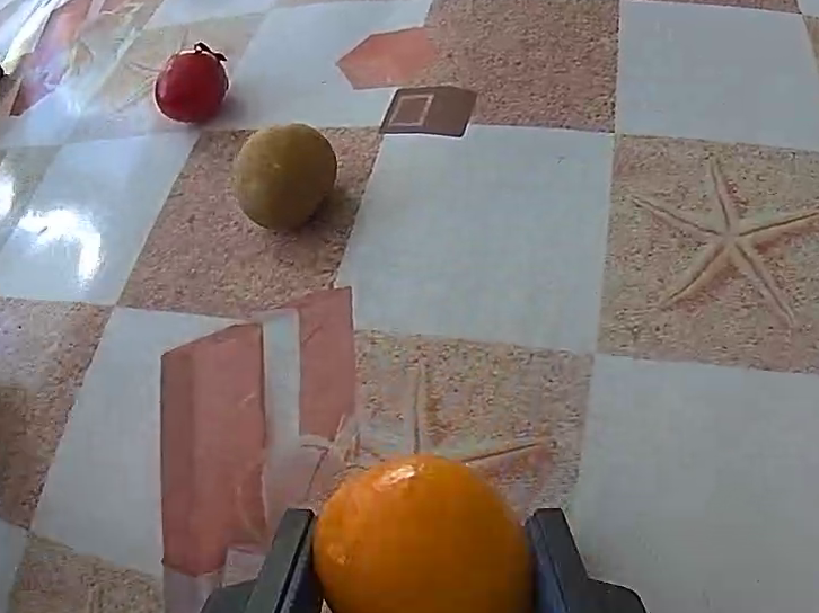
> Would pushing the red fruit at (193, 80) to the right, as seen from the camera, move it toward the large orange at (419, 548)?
Yes
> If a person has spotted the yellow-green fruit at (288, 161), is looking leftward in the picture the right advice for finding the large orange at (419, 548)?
No
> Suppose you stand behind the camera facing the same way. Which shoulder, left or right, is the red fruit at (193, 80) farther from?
Right
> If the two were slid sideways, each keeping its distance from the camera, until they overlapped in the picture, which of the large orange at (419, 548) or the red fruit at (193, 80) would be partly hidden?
The red fruit
